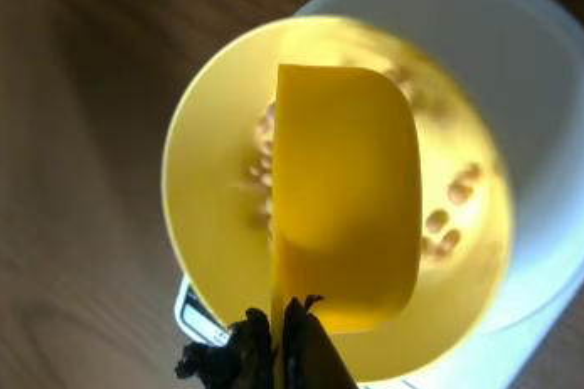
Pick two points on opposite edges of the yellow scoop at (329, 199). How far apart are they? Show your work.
Real span ≈ 3.0 cm
Edge pixels: (273, 199), (419, 199)
Span in the image = 419 - 273 = 146 px
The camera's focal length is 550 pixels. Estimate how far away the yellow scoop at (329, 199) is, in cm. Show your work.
Depth = focal length · real span / span in the image = 550 · 3.0 / 146 = 11.3 cm
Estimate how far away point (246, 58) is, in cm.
18.4
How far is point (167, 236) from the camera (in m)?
0.31
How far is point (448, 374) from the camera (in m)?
0.22
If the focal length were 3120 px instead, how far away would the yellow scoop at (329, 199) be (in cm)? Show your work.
Depth = focal length · real span / span in the image = 3120 · 3.0 / 146 = 64.1 cm
